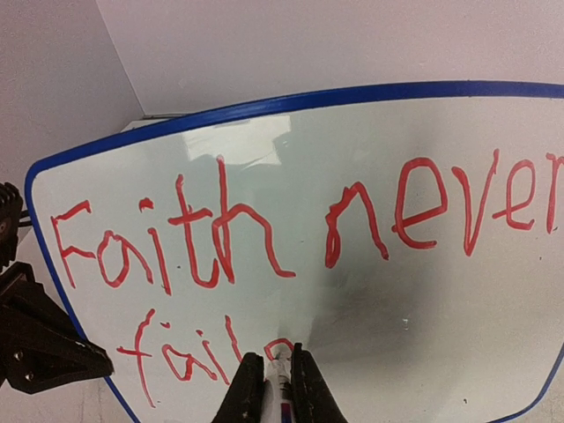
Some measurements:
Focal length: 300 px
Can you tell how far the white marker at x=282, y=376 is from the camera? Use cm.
8.2
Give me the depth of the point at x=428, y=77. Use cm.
37.1
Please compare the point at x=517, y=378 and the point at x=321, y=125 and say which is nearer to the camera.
point at x=321, y=125
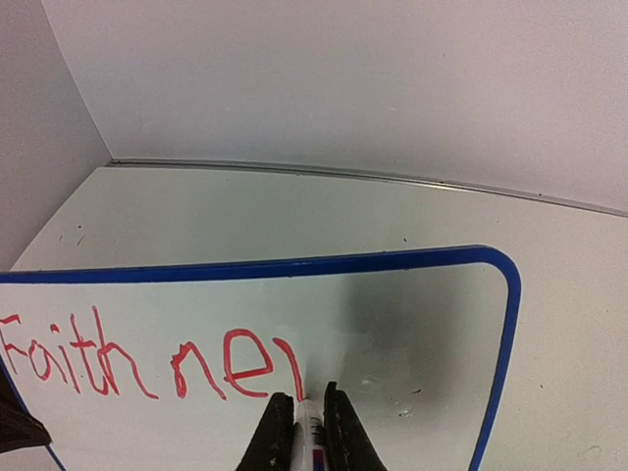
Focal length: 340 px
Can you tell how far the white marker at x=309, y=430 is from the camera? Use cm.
7.7
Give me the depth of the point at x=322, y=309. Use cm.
12.1
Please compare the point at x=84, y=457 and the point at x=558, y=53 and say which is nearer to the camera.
point at x=84, y=457
